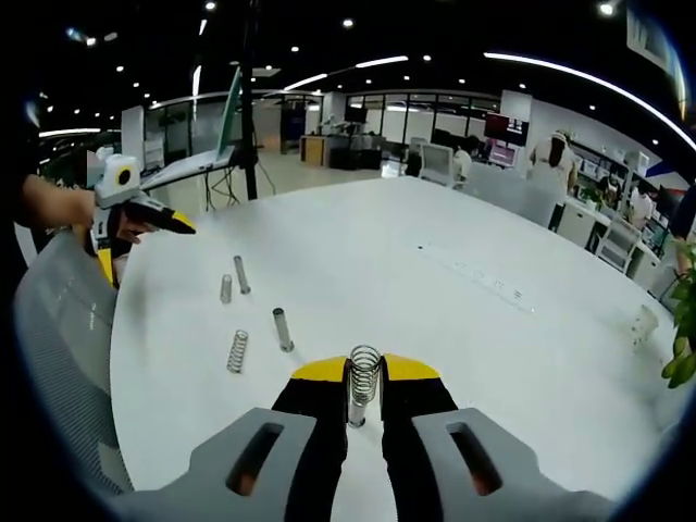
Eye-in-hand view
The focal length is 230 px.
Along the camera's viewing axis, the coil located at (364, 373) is 113 mm out.
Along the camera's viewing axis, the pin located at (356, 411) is 156 mm out.
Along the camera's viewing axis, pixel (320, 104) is 5158 mm out.
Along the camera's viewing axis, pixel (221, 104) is 3894 mm out.
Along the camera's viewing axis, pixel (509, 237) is 564 mm out.
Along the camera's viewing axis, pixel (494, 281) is 376 mm out.
